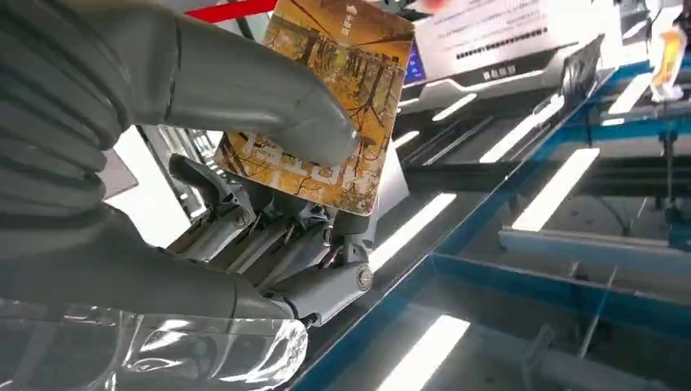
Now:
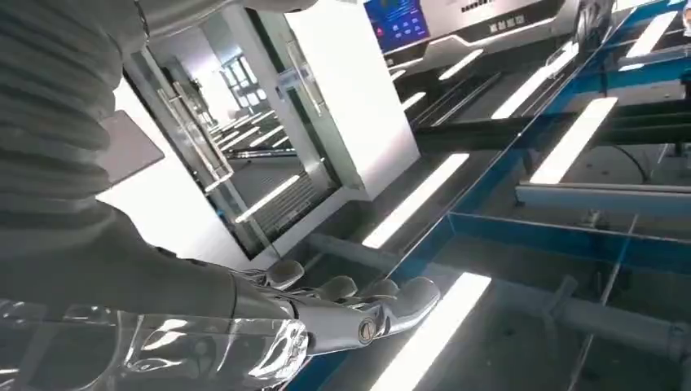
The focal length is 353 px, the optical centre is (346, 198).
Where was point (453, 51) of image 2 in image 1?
[447, 94]
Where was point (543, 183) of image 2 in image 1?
[525, 230]
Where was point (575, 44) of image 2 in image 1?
[561, 96]
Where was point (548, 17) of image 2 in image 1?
[538, 69]
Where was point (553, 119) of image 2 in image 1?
[539, 166]
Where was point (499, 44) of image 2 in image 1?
[491, 91]
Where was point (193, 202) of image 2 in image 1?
[176, 226]
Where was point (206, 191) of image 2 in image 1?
[192, 217]
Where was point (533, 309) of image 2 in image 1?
[510, 358]
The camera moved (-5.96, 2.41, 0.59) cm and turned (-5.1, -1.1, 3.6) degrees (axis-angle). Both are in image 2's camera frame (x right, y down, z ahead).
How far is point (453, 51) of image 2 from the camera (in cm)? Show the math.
Same point in image 1: (447, 94)
Lens distortion: small
Corrected for the turn = (447, 94) rotated by (5.1, 1.1, -3.6) degrees = (450, 51)
Disparity in x = 450 - 453 = -3 px, too small to triangulate
Depth by eye: about 759.7 cm
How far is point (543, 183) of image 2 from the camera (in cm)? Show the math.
Same point in image 1: (525, 230)
Lens distortion: small
Corrected for the turn = (525, 230) rotated by (5.1, 1.1, -3.6) degrees = (534, 187)
Disparity in x = 534 - 543 = -9 px, too small to triangulate
Depth by eye: about 239.7 cm
